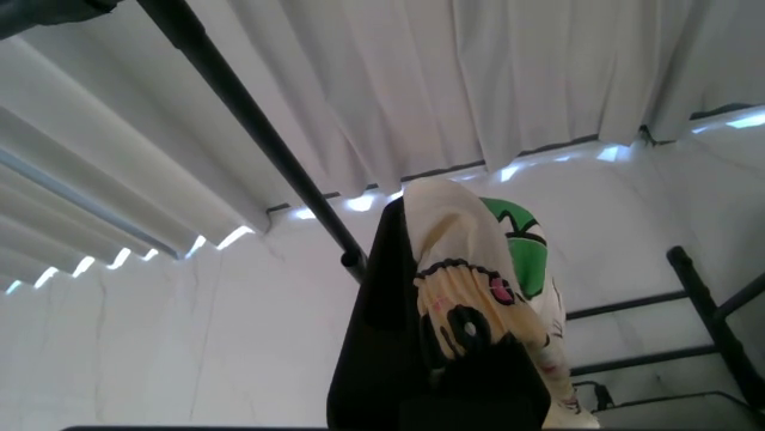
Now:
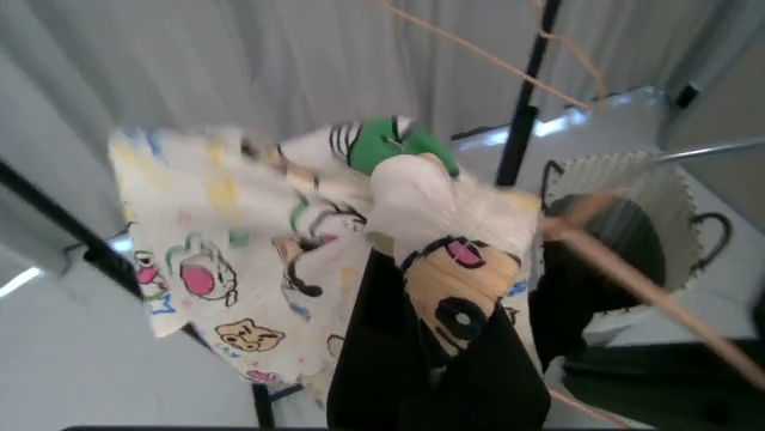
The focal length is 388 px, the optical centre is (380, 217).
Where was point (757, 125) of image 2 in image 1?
out of view
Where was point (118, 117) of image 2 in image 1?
[328, 93]
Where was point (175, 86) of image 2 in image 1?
[382, 61]
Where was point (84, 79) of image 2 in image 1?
[305, 57]
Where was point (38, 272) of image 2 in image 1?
[248, 229]
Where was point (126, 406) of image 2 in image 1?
[316, 364]
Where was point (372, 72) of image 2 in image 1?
[600, 38]
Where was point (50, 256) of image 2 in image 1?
[258, 215]
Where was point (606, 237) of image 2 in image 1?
out of view
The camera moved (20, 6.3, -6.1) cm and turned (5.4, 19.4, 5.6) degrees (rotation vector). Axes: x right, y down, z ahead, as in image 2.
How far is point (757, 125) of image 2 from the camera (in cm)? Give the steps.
Same point in image 1: out of view, so can't triangulate
Estimated depth ~ 125.0 cm
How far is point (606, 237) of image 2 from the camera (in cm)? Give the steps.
Same point in image 1: out of view, so can't triangulate
Estimated depth ~ 116.5 cm
